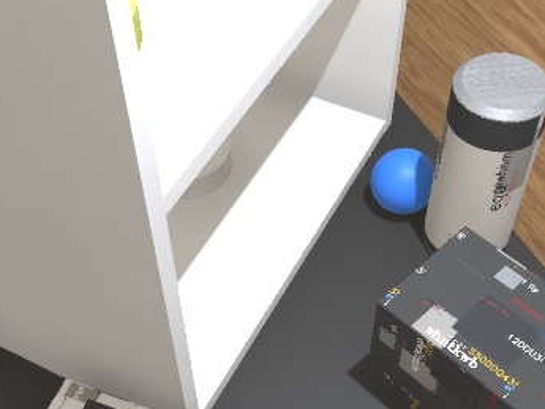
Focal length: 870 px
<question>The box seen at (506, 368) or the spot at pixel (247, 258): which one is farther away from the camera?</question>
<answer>spot at pixel (247, 258)</answer>
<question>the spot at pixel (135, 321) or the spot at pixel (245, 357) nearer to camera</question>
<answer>spot at pixel (135, 321)</answer>
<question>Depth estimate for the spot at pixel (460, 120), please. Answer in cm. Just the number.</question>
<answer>46.8</answer>
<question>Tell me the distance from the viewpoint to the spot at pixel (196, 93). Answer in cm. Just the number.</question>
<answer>37.7</answer>
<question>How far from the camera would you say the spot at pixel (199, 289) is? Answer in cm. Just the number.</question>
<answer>53.0</answer>
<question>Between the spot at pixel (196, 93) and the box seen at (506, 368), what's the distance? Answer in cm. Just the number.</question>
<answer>19.6</answer>
